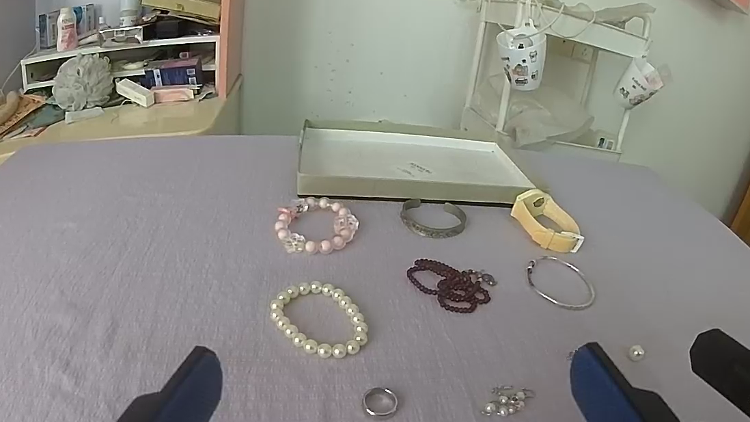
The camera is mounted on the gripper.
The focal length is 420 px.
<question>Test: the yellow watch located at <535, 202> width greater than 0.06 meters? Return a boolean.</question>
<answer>True</answer>
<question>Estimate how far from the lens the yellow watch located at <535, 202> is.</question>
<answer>Roughly 45.5 centimeters.</answer>
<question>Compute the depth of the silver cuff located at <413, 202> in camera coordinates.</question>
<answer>Its depth is about 44.7 centimeters.</answer>
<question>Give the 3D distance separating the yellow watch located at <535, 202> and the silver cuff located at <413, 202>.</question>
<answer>About 13.8 centimeters, straight-line.</answer>
